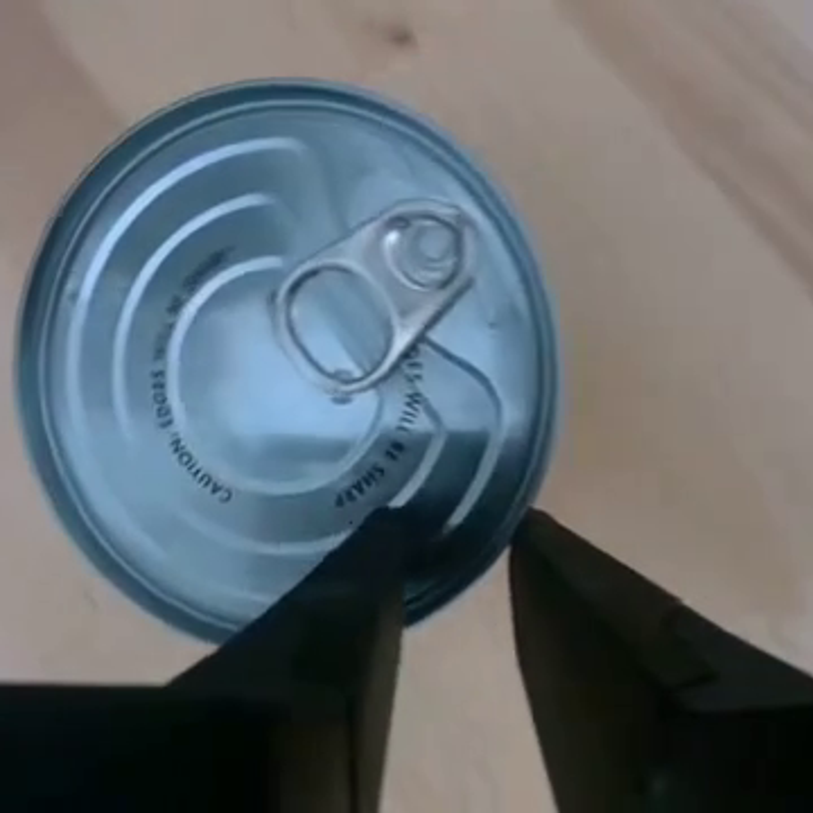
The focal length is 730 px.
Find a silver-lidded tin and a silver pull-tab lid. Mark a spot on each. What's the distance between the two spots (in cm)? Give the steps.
Silver-lidded tin: at (290, 362), depth ≈ 11.0 cm
Silver pull-tab lid: at (405, 251), depth ≈ 10.5 cm
Difference in the image plane ≈ 2.3 cm
Depth difference = 11.0 - 10.5 = 0.5 cm
Straight-line distance = √(difference in the image plane² + depth difference²) = √(2.3² + 0.5²) = 2.4 cm
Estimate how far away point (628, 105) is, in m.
0.155
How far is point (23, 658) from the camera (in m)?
0.189
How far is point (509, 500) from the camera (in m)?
0.105
